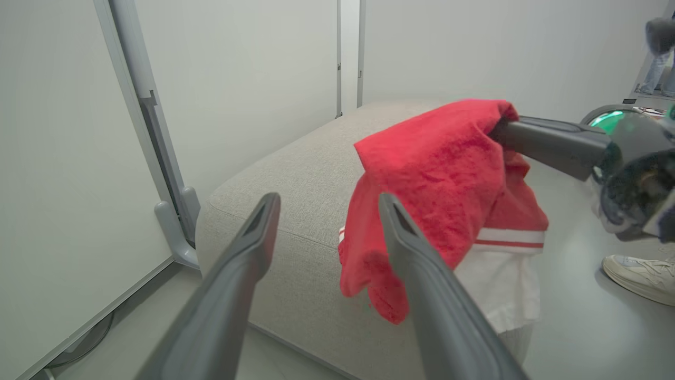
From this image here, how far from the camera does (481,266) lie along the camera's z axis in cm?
18.5

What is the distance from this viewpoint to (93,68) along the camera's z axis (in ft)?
1.522

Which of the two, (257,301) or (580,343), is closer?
(257,301)

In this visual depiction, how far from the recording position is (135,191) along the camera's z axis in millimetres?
580

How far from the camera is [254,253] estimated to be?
0.255 feet

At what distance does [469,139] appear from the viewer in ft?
0.489

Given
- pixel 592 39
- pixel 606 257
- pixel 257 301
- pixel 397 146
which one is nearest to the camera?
pixel 397 146

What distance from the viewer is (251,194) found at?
1.480ft

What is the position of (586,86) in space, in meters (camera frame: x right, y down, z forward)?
(0.968, -0.375, 0.959)

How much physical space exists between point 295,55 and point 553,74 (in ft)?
3.395

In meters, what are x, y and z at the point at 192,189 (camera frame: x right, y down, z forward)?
(-0.411, 0.019, 0.718)

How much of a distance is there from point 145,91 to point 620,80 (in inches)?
60.64

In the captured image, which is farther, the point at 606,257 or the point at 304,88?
the point at 304,88

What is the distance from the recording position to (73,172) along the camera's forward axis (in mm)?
464

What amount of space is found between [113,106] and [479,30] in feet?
4.124

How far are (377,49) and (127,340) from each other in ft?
4.625

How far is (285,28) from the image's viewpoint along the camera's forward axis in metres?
0.947

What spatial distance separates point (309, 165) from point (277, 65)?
0.616 m

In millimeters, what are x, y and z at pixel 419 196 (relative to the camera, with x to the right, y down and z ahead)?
(46, 8, 143)

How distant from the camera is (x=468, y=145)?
0.491ft

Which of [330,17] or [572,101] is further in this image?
[330,17]

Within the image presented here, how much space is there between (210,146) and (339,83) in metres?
0.930

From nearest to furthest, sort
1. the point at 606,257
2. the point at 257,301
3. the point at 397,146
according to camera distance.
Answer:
the point at 397,146 → the point at 257,301 → the point at 606,257
